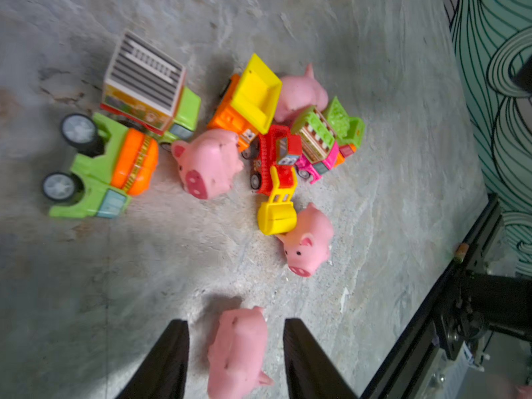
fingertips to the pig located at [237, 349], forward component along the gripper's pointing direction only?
Around 12 mm to go.

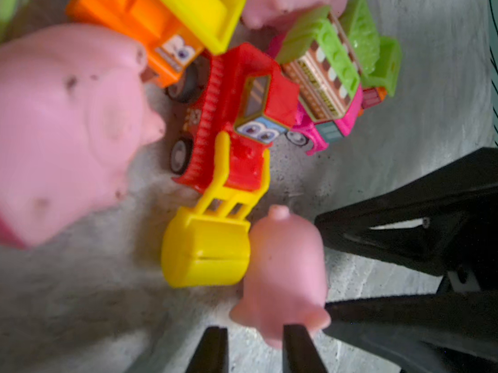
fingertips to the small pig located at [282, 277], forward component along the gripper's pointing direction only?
Around 13 mm to go.

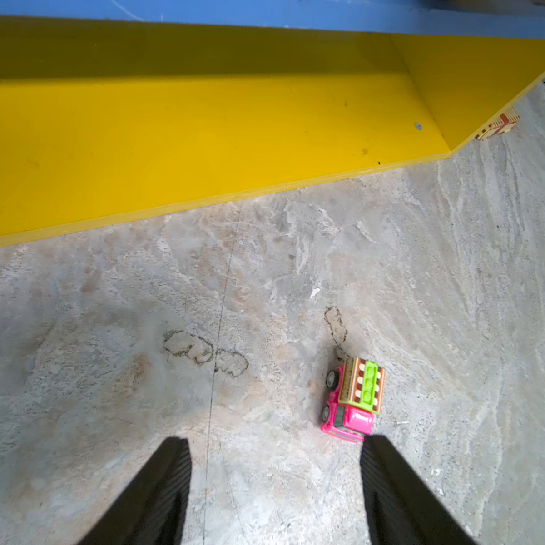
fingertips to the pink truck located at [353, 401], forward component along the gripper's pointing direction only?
Around 78 mm to go.

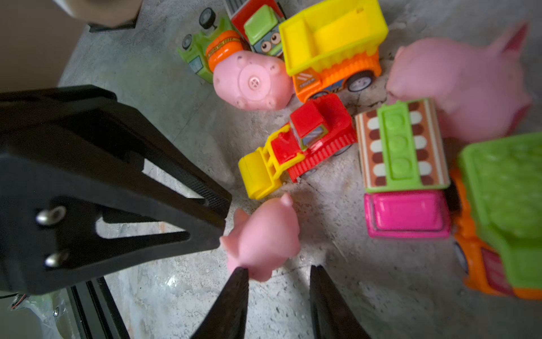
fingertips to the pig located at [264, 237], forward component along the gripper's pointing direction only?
Around 7 mm to go.

